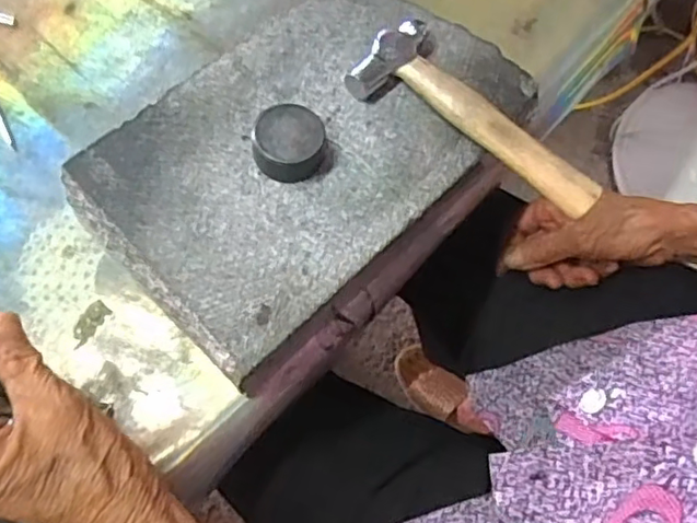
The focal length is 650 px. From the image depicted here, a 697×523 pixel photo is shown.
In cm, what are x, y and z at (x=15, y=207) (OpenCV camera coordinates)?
(-20.7, -3.4, 39.7)

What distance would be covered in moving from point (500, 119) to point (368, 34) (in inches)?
4.05

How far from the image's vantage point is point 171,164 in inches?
13.80

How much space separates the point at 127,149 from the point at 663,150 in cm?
101.1

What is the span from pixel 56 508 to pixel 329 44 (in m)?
0.29

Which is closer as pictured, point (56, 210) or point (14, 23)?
point (56, 210)

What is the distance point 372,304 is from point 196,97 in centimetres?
16.2

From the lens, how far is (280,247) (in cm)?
33.7

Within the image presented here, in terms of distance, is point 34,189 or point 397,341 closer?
point 34,189

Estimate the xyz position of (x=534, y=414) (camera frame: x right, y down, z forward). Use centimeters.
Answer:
(10.7, 8.8, 37.4)

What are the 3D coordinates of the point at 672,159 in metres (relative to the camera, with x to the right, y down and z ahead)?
(0.549, -0.174, 1.108)

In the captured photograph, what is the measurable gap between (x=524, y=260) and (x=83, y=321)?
0.971 ft

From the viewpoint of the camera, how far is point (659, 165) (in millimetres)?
1114

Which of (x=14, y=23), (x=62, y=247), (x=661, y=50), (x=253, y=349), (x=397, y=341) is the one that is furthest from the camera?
(x=661, y=50)

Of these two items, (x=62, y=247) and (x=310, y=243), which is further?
(x=62, y=247)

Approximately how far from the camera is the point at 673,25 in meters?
1.23

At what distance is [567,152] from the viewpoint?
1110mm

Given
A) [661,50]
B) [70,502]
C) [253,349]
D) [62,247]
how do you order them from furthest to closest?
[661,50], [62,247], [253,349], [70,502]

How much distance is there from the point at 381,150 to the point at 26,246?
22.2 cm

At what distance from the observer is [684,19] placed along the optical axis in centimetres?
121.3

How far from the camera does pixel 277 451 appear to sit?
43.2 cm

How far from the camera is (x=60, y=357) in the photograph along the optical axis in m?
0.36

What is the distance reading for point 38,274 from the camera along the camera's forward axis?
38.2cm
